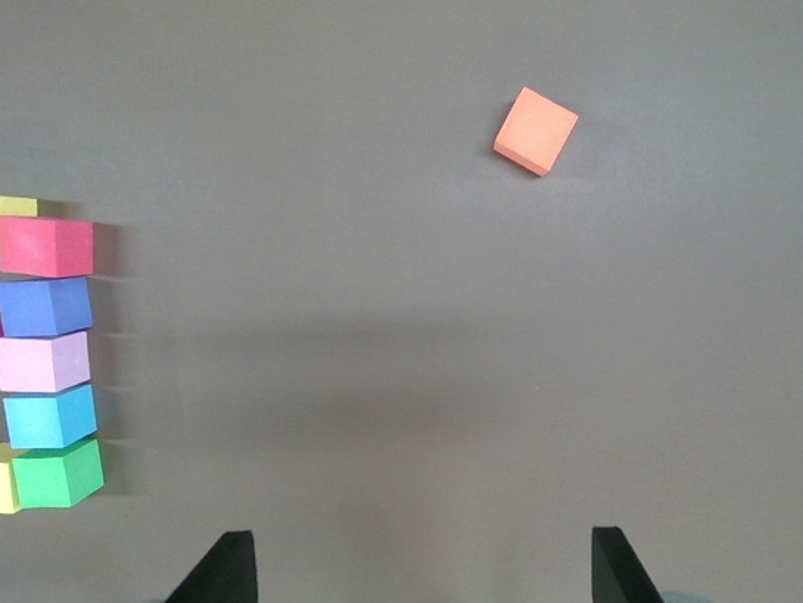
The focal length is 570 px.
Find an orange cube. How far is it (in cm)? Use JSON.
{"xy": [538, 126], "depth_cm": 55.8}
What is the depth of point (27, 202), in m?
0.630
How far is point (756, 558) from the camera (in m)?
0.695
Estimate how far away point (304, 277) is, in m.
0.654
